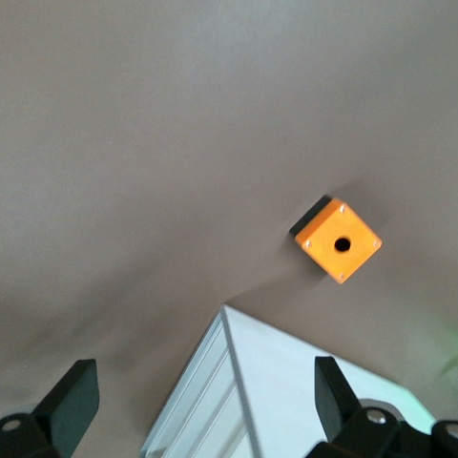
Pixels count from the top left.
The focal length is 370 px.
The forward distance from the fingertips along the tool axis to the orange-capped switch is 11.4 inches.
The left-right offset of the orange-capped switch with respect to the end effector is 5.3 inches to the right.
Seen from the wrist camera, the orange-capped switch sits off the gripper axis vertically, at 0.9 inches up.
